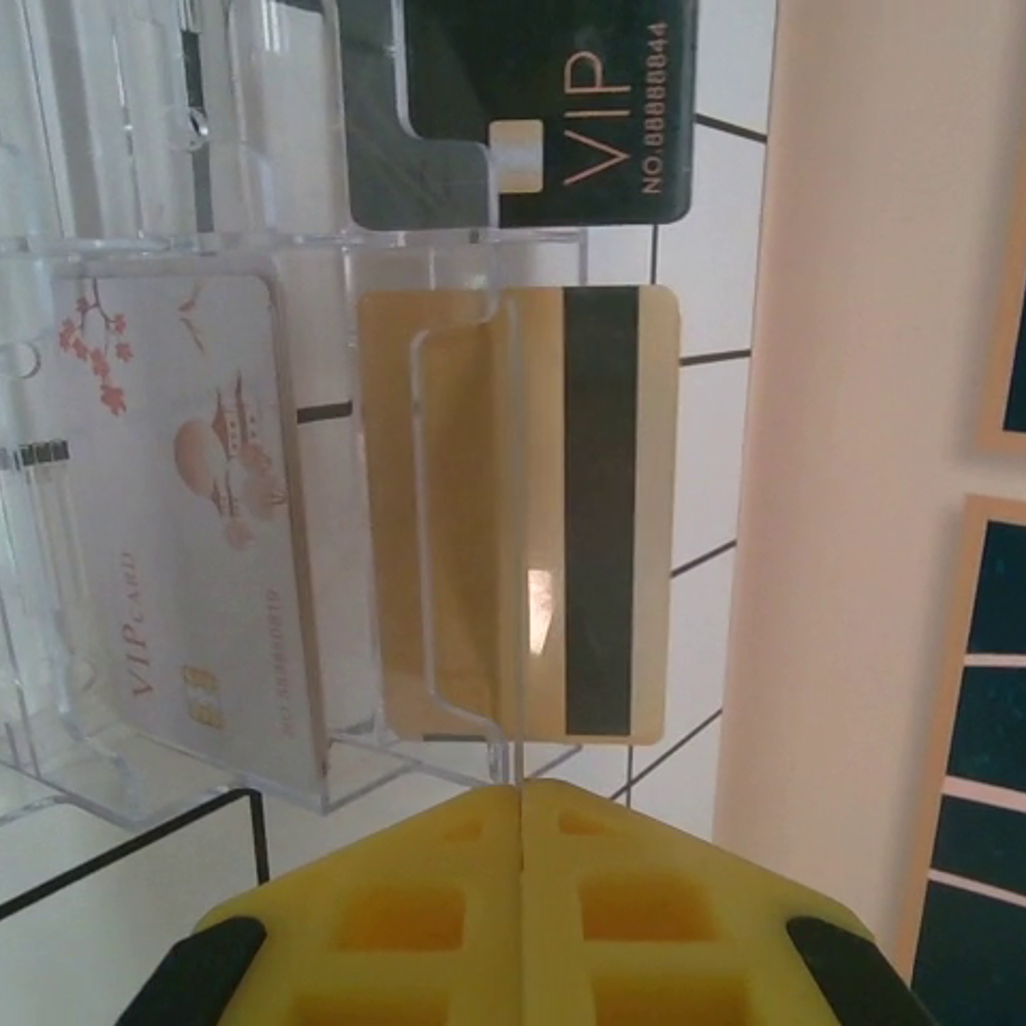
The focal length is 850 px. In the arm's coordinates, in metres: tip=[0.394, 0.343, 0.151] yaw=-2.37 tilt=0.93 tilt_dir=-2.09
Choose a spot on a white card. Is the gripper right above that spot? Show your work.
White card: at (180, 514)
Where the gripper would land: (9, 604)
Error right in the image ≈ 0.009 m
Error up in the image ≈ 0.025 m
Image right, in the arm's axes = (cos(yaw), sin(yaw)) = (cos(-2.37), sin(-2.37)) = (-0.717, -0.697)
Image up, in the arm's axes = (-sin(yaw), cos(yaw)) = (0.697, -0.717)
Move = error right × image right + error up × image up = 0.009 × (-0.717, -0.697) + 0.025 × (0.697, -0.717) = (0.011, -0.024) m
Target = tip + move = (0.394, 0.343) + (0.011, -0.024) = (0.405, 0.319) m
Distance to move = √(0.011² + (-0.024)²) = 0.026 m
Lined up (within 0.02 m)? 0.026 ≥ 0.02, so no
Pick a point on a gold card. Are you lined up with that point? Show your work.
Gold card: at (588, 514)
Where the gripper would land: (9, 604)
Error right in the image ≈ 0.056 m
Error up in the image ≈ 0.022 m
Image right, in the arm's axes = (cos(yaw), sin(yaw)) = (cos(-2.37), sin(-2.37)) = (-0.717, -0.697)
Image up, in the arm's axes = (-sin(yaw), cos(yaw)) = (0.697, -0.717)
Move = error right × image right + error up × image up = 0.056 × (-0.717, -0.697) + 0.022 × (0.697, -0.717) = (-0.025, -0.055) m
Target = tip + move = (0.394, 0.343) + (-0.025, -0.055) = (0.369, 0.288) m
Distance to move = √((-0.025)² + (-0.055)²) = 0.060 m
Lined up (within 0.02 m)? 0.060 ≥ 0.02, so no
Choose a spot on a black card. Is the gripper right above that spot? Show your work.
Black card: at (522, 110)
Where the gripper would land: (9, 604)
Error right in the image ≈ 0.047 m
Error up in the image ≈ 0.086 m
Image right, in the arm's axes = (cos(yaw), sin(yaw)) = (cos(-2.37), sin(-2.37)) = (-0.717, -0.697)
Image up, in the arm's axes = (-sin(yaw), cos(yaw)) = (0.697, -0.717)
Move = error right × image right + error up × image up = 0.047 × (-0.717, -0.697) + 0.086 × (0.697, -0.717) = (0.026, -0.094) m
Target = tip + move = (0.394, 0.343) + (0.026, -0.094) = (0.420, 0.249) m
Distance to move = √(0.026² + (-0.094)²) = 0.098 m
Lined up (within 0.02 m)? 0.098 ≥ 0.02, so no
